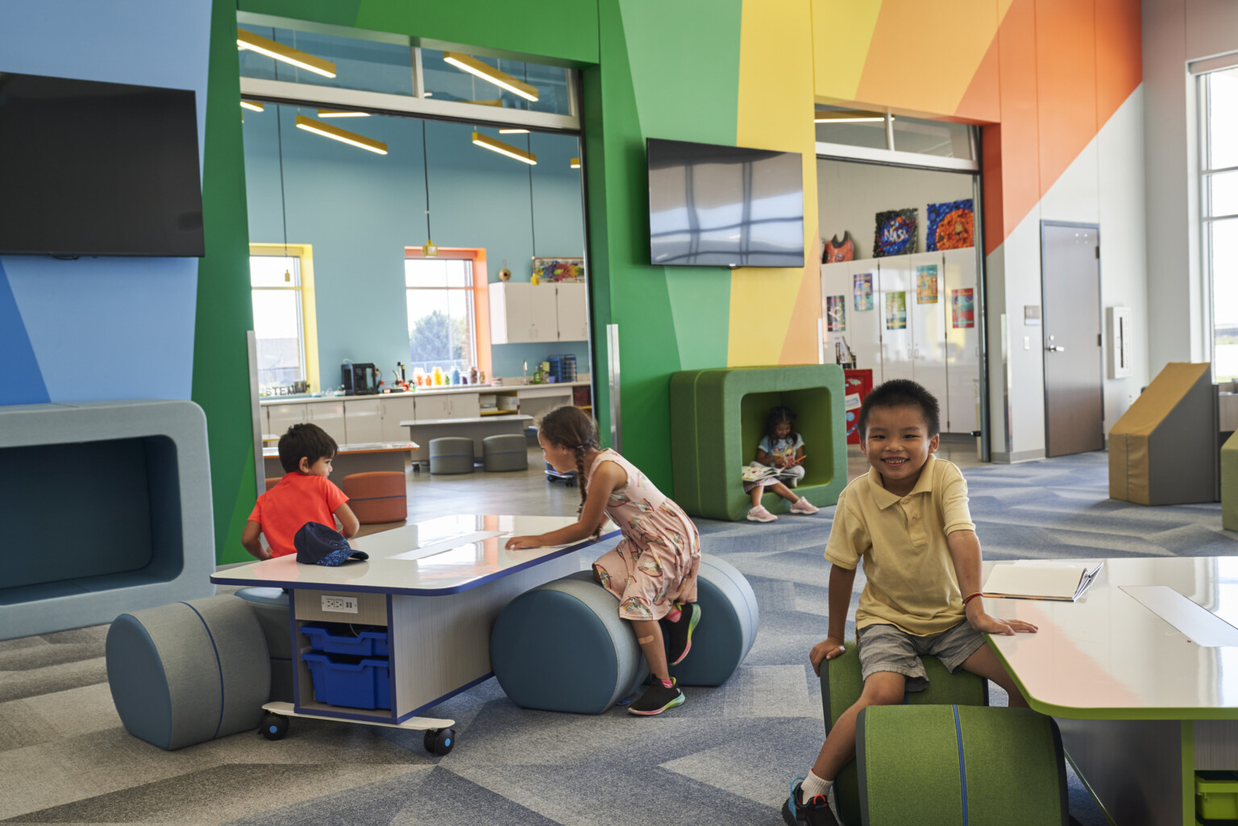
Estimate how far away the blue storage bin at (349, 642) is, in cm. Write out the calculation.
Opposite edges: (301, 633), (387, 642)
Physical span: about 23.9 cm
Span in pixels = sqrt((387 - 301)^2 + (642 - 633)^2) = 86 px
Focal length: about 980 px
Distance from the camera = focal length * physical span / span in pixels = 980 * 23.9 / 86 = 272.3 cm
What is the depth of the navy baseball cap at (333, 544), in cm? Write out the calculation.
Opposite edges: (295, 546), (367, 554)
Physical span: about 21.7 cm
Span in pixels = sqrt((367 - 295)^2 + (554 - 546)^2) = 72 px
Distance from the camera = focal length * physical span / span in pixels = 980 * 21.7 / 72 = 295.4 cm
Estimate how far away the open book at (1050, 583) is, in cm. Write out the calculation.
Opposite edges: (986, 581), (1093, 580)
Physical span: about 24.7 cm
Span in pixels = sqrt((1093 - 986)^2 + (581 - 580)^2) = 107 px
Distance from the camera = focal length * physical span / span in pixels = 980 * 24.7 / 107 = 226.2 cm
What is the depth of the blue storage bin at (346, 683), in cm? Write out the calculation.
Opposite edges: (301, 657), (388, 664)
Physical span: about 24.6 cm
Span in pixels = sqrt((388 - 301)^2 + (664 - 657)^2) = 87 px
Distance from the camera = focal length * physical span / span in pixels = 980 * 24.6 / 87 = 277.1 cm
